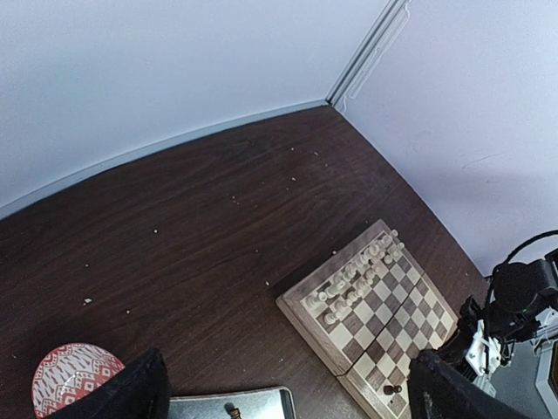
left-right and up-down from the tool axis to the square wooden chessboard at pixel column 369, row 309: Right by 12.6 cm / down by 22.6 cm
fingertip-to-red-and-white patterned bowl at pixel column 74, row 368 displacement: Left by 23.6 cm / down by 16.2 cm / forward by 8.2 cm
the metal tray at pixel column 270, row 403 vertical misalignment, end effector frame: Down by 26.3 cm
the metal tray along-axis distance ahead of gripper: 13.5 cm
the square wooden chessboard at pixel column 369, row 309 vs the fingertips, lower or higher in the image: Higher
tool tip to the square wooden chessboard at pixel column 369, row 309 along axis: 27.8 cm
